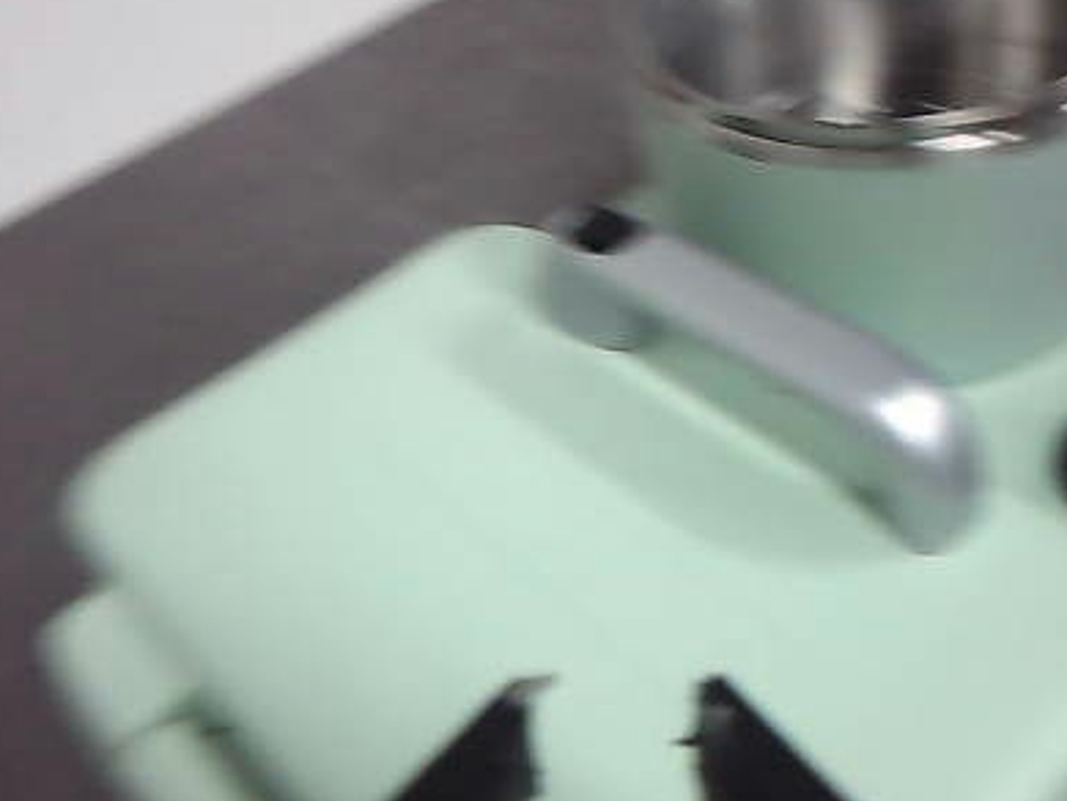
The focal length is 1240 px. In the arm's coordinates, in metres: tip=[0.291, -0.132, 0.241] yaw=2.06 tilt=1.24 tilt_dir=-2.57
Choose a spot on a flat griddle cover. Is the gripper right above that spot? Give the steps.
Flat griddle cover: pixel (541, 558)
Spot straight below the gripper: below the picture
Error right in the picture ≈ -0.046 m
Error up in the picture ≈ 0.139 m
Picture right, in the arm's axes = (cos(yaw), sin(yaw)) = (cos(2.06), sin(2.06)) = (-0.470, 0.883)
Picture up, in the arm's axes = (-sin(yaw), cos(yaw)) = (-0.883, -0.470)
Move = error right × picture right + error up × picture up = -0.046 × (-0.470, 0.883) + 0.139 × (-0.883, -0.470) = (-0.101, -0.106) m
Target = tip + move = (0.291, -0.132) + (-0.101, -0.106) = (0.190, -0.238) m
Length of the move = √((-0.101)² + (-0.106)²) = 0.146 m
Lined up (within 0.02 m)? 0.146 ≥ 0.02, so no
